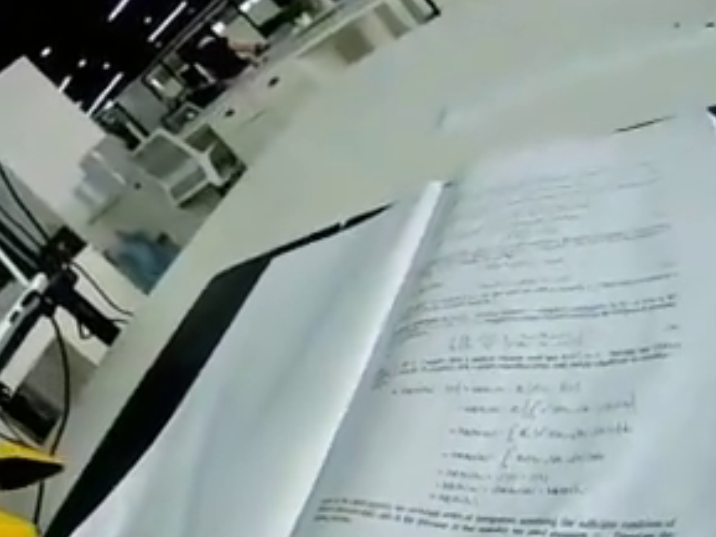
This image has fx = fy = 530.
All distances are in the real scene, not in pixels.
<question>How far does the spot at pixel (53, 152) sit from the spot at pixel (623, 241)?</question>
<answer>Approx. 185.3 inches</answer>
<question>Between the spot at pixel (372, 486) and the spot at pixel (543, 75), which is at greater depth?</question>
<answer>The spot at pixel (543, 75)</answer>
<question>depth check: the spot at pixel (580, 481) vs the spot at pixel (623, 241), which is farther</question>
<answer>The spot at pixel (623, 241)</answer>
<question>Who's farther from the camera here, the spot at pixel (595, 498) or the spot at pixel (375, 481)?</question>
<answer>The spot at pixel (375, 481)</answer>
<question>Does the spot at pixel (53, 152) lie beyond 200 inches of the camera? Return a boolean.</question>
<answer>False</answer>
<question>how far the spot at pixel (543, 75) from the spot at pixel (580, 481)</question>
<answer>Approx. 15.0 inches</answer>
